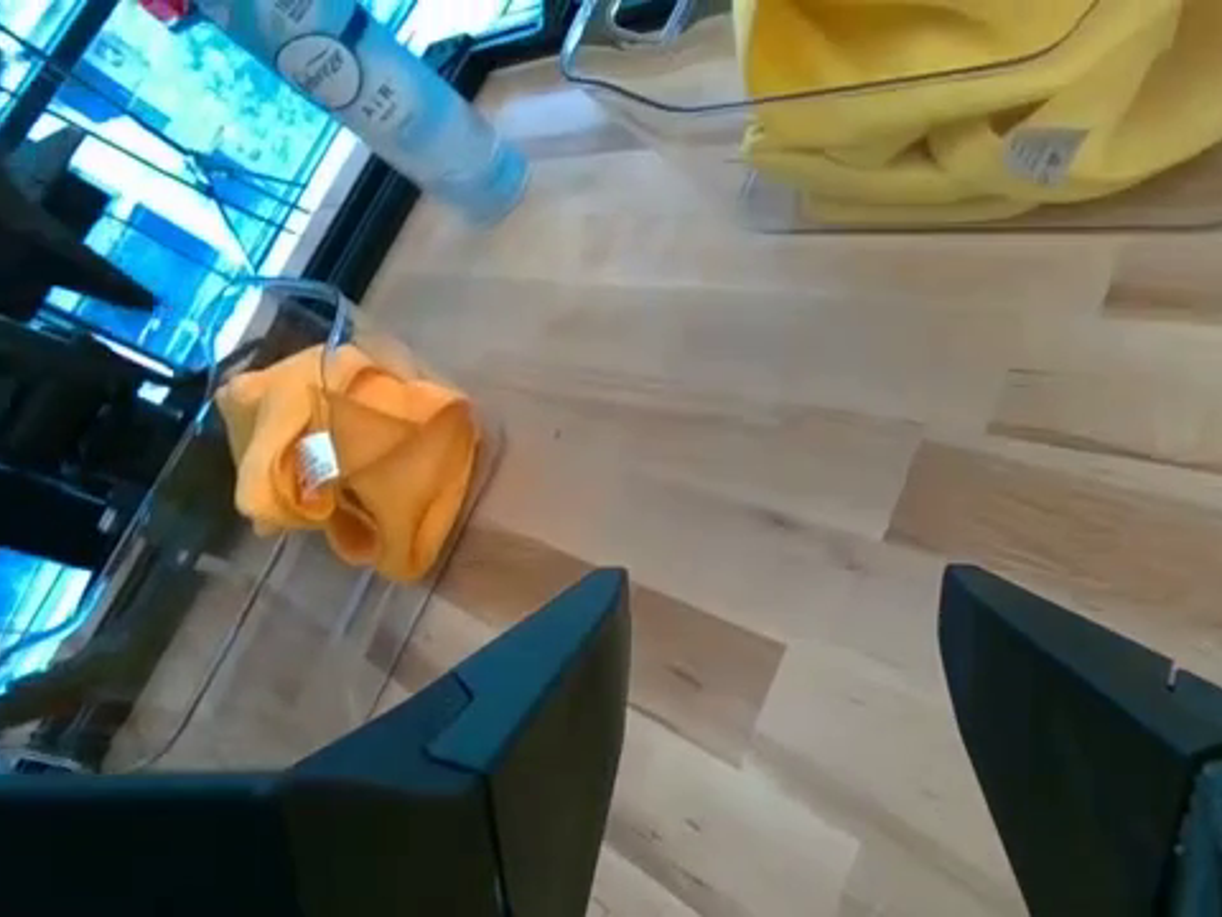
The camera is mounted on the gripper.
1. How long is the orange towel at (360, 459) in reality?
0.135 metres.
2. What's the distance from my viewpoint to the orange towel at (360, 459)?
0.363 metres.
